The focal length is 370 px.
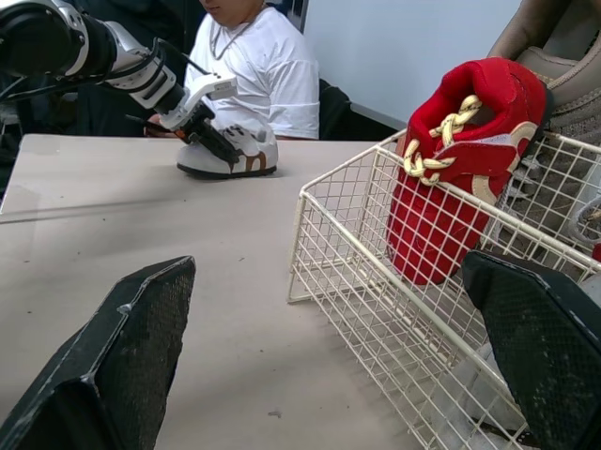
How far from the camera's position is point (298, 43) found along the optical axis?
968 millimetres

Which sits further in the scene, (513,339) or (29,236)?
(29,236)

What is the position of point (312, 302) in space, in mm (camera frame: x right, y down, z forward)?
(11, 67, 332)

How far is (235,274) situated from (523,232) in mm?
244

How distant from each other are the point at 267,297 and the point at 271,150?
29.8 cm

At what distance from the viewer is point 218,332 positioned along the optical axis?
283 mm

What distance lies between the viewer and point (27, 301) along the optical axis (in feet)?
0.92

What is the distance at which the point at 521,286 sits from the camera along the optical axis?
77 mm

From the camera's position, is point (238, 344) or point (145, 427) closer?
point (145, 427)

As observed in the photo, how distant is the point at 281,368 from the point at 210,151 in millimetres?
351

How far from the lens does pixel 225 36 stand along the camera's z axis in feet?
3.41

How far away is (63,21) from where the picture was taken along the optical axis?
311 millimetres

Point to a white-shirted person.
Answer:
[258, 69]

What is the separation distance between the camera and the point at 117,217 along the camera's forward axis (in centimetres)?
40.5

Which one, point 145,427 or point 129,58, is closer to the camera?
point 145,427

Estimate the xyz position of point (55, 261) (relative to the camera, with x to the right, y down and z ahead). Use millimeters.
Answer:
(-219, 29, 326)

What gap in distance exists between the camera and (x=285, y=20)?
1.01 m
